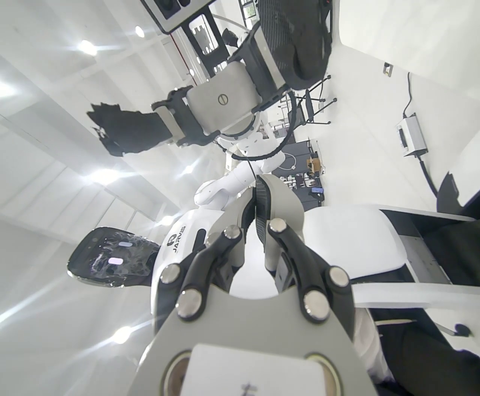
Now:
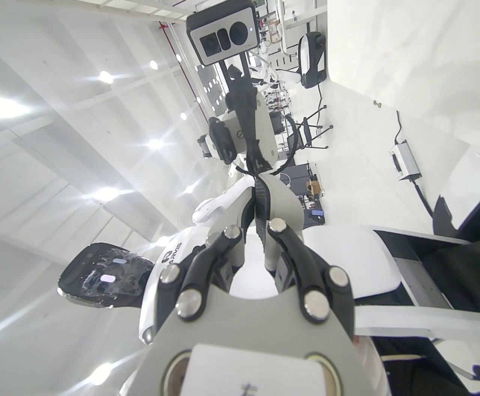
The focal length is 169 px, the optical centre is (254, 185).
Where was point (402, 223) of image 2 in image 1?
[402, 199]
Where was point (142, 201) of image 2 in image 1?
[142, 182]
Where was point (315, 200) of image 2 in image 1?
[315, 177]
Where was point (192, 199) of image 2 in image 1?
[193, 180]
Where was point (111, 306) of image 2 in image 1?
[122, 285]
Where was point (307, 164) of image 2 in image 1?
[308, 141]
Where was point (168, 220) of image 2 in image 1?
[170, 201]
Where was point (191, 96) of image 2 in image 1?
[184, 68]
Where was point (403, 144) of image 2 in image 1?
[411, 118]
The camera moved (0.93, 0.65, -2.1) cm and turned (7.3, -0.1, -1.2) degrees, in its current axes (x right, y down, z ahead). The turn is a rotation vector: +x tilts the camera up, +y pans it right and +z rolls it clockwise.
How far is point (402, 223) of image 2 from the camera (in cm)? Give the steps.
Match in image 1: (402, 199)
Lens distortion: small
Corrected for the turn = (402, 199) rotated by (-7.3, 0.1, 1.2) degrees = (405, 224)
Parallax in x = 405 − 402 = 3 px, too small to triangulate
Depth by eye ≈ 141.6 cm
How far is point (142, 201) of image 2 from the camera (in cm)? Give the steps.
Match in image 1: (142, 182)
Lens distortion: small
Corrected for the turn = (142, 182) rotated by (-7.3, 0.1, 1.2) degrees = (142, 201)
Parallax in x = 142 − 142 = 0 px, too small to triangulate
Depth by eye ≈ 435.3 cm
